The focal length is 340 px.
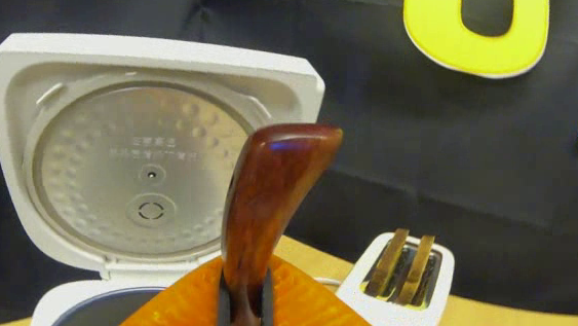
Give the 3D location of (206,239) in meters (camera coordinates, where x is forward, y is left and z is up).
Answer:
(0.283, 0.071, -0.079)

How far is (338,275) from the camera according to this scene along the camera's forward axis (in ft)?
1.953

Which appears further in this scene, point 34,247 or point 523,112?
point 34,247

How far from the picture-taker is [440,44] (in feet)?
1.878

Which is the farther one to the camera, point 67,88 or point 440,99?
point 440,99

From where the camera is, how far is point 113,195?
22.3 centimetres

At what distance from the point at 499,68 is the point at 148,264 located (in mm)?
672

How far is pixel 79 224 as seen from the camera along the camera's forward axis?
0.728 ft

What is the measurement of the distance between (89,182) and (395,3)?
0.677m

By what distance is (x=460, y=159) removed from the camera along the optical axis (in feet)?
1.994

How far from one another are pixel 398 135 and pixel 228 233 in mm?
616

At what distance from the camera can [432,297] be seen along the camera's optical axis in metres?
0.309

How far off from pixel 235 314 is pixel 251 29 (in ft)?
2.648

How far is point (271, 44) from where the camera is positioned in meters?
0.755

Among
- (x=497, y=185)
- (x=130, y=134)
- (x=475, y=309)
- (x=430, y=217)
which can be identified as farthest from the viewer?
(x=430, y=217)

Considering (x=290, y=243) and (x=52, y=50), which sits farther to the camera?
(x=290, y=243)

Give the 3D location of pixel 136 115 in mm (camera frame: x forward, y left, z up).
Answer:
(195, 99, 33)

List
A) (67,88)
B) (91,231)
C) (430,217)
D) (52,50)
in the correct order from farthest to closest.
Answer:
(430,217) → (91,231) → (67,88) → (52,50)

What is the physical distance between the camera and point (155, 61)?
164 mm

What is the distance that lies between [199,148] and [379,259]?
29.3 cm

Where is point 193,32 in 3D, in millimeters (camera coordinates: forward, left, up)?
(847, 270, 423)

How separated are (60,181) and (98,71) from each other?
103mm

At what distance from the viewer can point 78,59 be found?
5.68 inches
